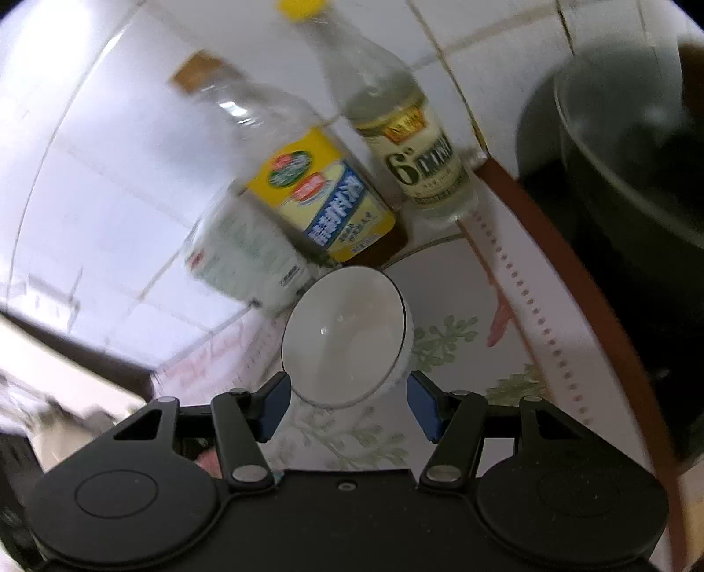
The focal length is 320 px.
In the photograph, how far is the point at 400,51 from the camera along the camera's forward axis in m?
0.21

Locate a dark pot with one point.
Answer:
(625,185)

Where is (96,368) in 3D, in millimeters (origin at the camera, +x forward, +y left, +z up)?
(447, 445, -111)

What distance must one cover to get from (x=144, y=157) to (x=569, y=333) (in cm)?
39.5

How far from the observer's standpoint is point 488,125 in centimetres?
28.4

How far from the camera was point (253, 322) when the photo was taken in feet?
1.40

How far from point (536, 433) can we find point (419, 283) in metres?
0.24

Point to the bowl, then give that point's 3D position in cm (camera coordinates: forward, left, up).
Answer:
(346, 335), at (29.2, 0.0, -2.6)

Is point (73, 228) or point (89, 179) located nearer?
point (89, 179)

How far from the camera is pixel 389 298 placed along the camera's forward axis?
25.4 centimetres

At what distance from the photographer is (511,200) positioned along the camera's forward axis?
27.3 cm

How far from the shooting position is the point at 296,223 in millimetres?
276

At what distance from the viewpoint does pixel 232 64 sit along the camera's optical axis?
7.68 inches

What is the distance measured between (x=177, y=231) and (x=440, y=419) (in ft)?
1.10

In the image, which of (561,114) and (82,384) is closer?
(561,114)

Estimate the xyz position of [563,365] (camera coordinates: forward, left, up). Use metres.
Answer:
(0.197, -0.158, -0.044)

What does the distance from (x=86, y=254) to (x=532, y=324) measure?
1.567 ft

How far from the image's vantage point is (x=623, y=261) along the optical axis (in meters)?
0.17
